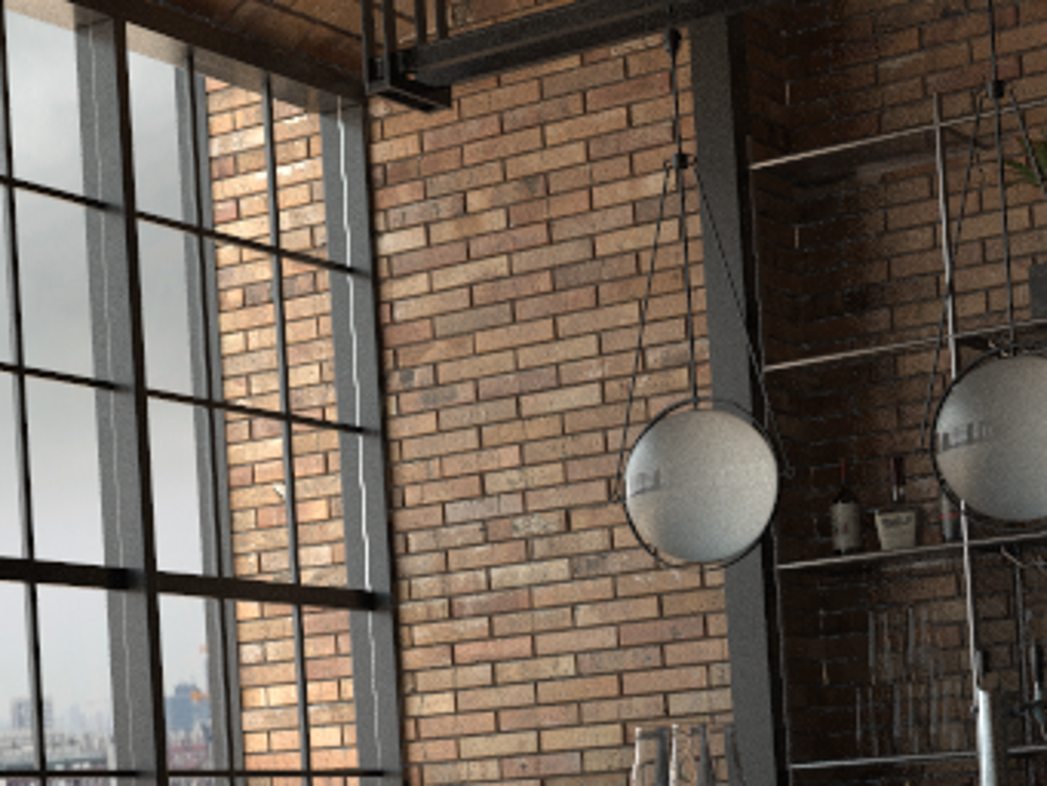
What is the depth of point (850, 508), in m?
7.783
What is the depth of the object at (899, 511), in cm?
768.3
